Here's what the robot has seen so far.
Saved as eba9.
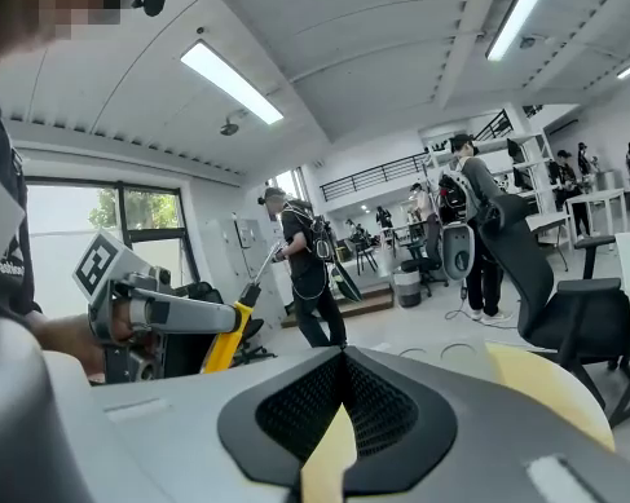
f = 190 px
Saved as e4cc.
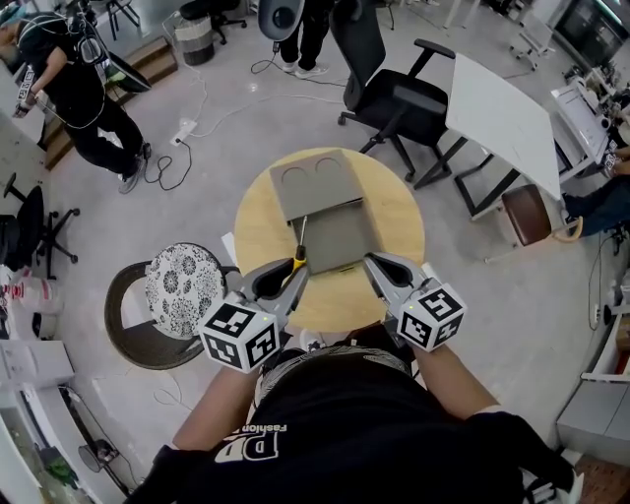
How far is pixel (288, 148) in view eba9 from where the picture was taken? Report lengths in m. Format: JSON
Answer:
{"answer_m": 3.22}
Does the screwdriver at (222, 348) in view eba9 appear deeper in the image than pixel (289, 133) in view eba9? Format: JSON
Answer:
{"answer": false}
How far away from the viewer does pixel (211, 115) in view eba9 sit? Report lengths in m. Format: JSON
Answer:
{"answer_m": 1.93}
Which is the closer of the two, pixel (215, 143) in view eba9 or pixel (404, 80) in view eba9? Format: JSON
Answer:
{"answer": "pixel (404, 80) in view eba9"}
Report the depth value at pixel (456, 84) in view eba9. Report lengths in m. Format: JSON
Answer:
{"answer_m": 1.86}
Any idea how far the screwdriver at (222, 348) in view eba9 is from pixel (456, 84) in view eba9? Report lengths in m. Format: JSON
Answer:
{"answer_m": 3.70}
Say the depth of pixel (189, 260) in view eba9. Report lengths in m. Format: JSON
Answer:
{"answer_m": 2.75}
